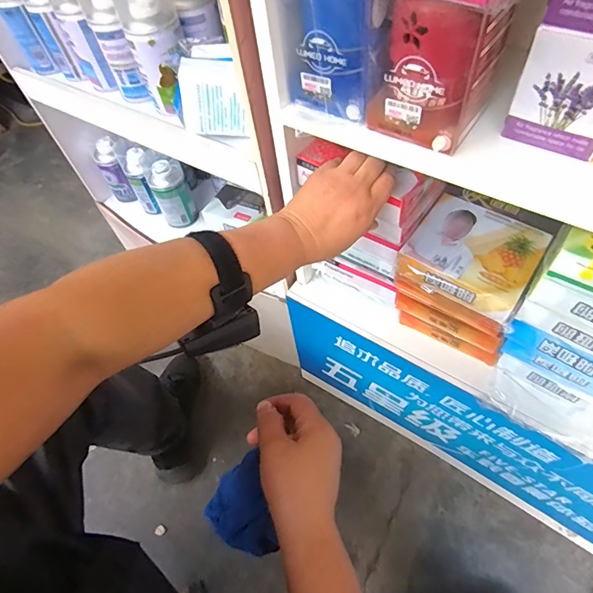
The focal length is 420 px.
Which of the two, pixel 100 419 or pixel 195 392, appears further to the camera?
pixel 195 392

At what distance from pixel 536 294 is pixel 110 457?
772 mm

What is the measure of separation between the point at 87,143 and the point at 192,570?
0.77 meters

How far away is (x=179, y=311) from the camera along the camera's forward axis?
0.30 metres

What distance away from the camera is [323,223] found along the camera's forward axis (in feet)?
1.24

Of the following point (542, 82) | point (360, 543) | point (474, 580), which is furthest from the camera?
point (360, 543)

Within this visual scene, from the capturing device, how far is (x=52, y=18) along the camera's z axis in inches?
21.96

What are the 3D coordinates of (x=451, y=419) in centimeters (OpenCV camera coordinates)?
(22.5, 17.9, 59.7)

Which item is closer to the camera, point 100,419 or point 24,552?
point 24,552

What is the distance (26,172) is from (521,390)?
1.52 meters

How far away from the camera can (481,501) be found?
697mm

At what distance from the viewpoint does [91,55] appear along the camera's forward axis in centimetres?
56.1

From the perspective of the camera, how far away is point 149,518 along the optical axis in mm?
735

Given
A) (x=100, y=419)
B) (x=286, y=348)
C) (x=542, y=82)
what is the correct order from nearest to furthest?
(x=542, y=82), (x=100, y=419), (x=286, y=348)

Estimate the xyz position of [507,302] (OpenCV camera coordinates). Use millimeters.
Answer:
(211, 6, 410)

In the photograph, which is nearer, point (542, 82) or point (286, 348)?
point (542, 82)

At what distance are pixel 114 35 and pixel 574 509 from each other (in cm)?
85.5

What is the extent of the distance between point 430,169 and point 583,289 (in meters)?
0.17

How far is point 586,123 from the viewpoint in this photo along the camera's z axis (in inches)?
11.86

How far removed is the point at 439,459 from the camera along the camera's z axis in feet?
2.42

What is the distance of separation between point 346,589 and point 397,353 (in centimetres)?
34.7

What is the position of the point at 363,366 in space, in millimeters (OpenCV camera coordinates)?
(105, 109, 644)

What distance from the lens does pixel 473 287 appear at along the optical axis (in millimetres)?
424
